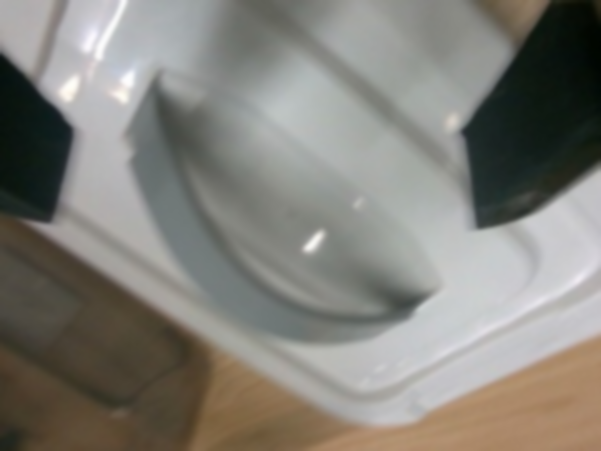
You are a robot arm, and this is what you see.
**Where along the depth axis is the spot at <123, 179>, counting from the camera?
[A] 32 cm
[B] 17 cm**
B

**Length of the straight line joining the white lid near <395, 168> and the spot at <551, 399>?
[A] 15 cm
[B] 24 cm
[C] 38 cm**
A

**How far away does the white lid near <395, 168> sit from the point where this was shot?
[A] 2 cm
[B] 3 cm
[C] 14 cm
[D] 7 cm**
C

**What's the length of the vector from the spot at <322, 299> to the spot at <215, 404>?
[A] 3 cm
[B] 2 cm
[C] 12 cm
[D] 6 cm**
C

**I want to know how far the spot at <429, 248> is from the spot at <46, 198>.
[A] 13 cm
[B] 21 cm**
A

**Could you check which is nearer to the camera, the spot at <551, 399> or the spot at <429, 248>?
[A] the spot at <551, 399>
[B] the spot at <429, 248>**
B

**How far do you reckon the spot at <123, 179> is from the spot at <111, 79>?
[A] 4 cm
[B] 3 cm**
A

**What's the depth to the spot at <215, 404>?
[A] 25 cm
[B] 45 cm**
A

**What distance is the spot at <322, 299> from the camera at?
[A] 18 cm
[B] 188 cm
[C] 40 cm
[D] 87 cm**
A

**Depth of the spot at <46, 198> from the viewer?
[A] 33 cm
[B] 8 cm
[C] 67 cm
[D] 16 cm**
B

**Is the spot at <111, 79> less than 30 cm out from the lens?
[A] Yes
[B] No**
A

